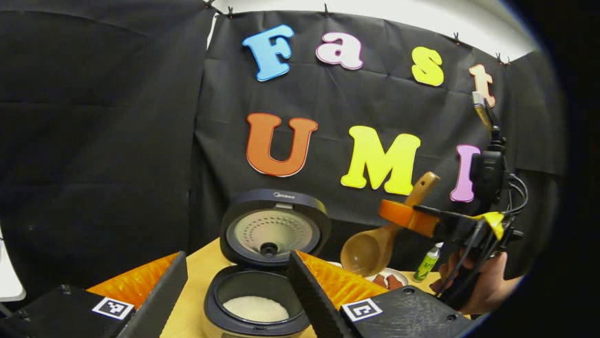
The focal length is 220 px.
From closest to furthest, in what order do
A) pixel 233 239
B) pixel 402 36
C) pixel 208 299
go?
pixel 208 299, pixel 233 239, pixel 402 36

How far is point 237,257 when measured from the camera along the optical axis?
433mm

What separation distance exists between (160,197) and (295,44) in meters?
1.03

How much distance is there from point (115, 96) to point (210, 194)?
2.108ft

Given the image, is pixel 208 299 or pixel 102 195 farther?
pixel 102 195

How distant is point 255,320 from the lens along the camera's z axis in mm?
374

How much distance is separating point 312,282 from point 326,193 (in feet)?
2.70

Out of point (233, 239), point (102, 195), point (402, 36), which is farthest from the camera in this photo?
point (402, 36)

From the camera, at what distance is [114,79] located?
1.609 ft

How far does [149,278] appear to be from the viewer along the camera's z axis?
0.08 metres

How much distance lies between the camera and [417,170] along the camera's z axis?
2.887 ft

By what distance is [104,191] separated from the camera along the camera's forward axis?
0.54 m

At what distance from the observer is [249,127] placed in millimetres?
948

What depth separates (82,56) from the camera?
1.112 ft

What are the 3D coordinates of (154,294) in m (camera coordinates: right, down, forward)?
(-0.063, 0.070, 0.070)

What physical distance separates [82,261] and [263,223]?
0.77 m

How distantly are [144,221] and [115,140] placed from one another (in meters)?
0.40

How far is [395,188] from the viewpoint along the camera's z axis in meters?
0.89

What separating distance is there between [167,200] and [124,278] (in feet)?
2.92

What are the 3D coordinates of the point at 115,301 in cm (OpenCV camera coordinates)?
(-7.0, 6.6, 5.0)

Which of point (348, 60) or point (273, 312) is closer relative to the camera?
point (273, 312)

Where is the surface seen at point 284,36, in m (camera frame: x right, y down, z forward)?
(-0.034, -0.742, 0.906)
